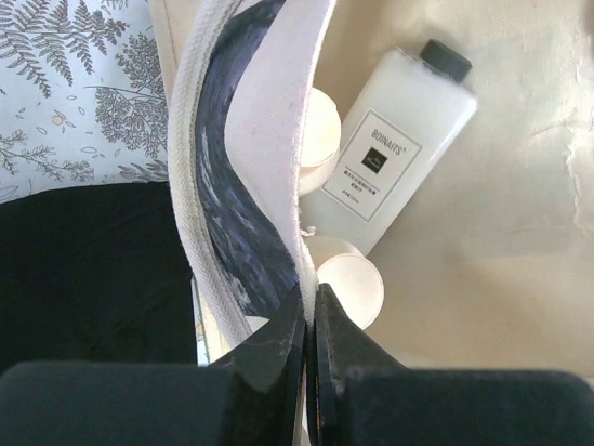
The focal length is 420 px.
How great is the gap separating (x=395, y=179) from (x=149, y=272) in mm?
207

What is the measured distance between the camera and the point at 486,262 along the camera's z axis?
0.32 metres

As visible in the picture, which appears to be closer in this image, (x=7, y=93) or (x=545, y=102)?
(x=545, y=102)

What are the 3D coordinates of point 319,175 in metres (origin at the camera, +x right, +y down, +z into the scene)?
(0.015, -0.030, 0.268)

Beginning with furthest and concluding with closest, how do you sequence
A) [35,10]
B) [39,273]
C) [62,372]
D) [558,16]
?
[35,10] > [39,273] > [558,16] > [62,372]

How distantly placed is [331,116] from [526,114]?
0.16 m

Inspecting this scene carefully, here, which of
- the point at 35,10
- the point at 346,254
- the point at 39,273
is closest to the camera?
the point at 346,254

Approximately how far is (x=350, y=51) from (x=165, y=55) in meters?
0.16

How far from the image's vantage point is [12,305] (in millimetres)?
303

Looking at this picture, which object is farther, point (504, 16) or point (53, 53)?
point (53, 53)

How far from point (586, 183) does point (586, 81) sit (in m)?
0.07

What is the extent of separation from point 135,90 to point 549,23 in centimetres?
32.0

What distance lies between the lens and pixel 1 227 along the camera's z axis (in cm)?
31.2

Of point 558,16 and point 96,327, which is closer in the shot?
point 558,16

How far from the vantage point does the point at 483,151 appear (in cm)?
32.2

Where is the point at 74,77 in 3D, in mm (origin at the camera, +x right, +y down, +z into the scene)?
(-179, -117, 350)

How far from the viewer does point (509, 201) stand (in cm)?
31.6

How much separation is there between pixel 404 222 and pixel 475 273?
70mm

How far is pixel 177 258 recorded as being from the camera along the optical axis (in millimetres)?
347

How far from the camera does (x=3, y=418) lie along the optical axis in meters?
0.03

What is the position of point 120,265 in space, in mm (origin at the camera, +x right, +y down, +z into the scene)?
(-137, 33, 332)

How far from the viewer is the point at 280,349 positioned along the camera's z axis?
87 millimetres

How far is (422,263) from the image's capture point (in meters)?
0.34
